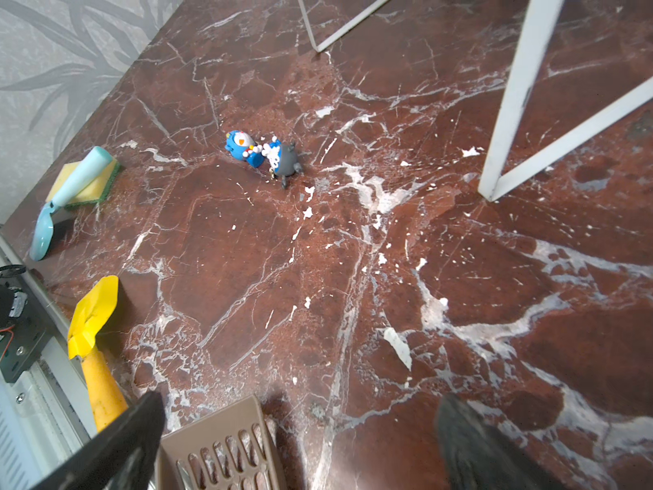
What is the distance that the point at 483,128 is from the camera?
248 mm

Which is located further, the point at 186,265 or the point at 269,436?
the point at 186,265

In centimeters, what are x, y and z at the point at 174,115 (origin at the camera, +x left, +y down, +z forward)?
(24.5, -19.5, 41.9)

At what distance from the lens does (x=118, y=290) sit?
0.296 metres

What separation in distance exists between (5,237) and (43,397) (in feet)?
1.213

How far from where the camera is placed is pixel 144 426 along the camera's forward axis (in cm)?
7.7

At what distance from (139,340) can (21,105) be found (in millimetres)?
582

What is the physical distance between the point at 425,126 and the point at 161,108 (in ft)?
1.407

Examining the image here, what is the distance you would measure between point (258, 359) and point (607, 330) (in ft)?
0.717

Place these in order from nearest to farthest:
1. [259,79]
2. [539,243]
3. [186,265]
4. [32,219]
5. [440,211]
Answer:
[539,243] → [440,211] → [186,265] → [259,79] → [32,219]

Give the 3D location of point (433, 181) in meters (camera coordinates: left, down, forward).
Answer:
(-0.086, -0.048, 0.239)

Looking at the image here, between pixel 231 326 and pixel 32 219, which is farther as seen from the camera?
pixel 32 219

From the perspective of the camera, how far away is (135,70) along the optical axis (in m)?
0.551

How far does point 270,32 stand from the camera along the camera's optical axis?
428 mm

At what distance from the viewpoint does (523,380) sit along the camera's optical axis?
0.171 metres

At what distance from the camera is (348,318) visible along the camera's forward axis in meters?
0.212

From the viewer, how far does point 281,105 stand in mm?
344

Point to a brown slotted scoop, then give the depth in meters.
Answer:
(219, 449), 0.195 meters
